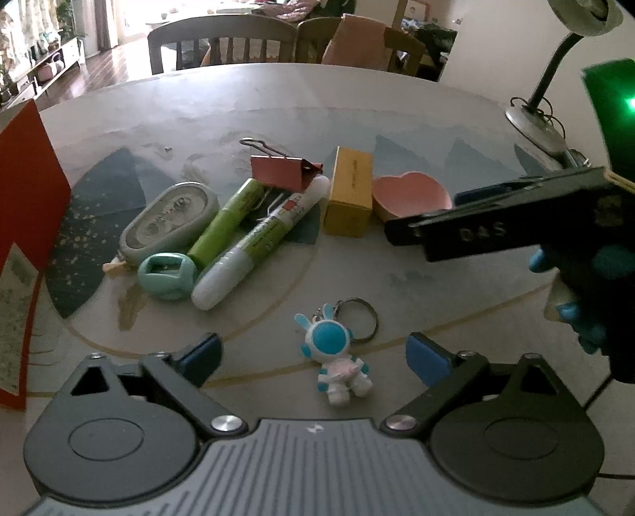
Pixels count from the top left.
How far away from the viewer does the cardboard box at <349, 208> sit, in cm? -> 20.2
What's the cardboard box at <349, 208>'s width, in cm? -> 2.9
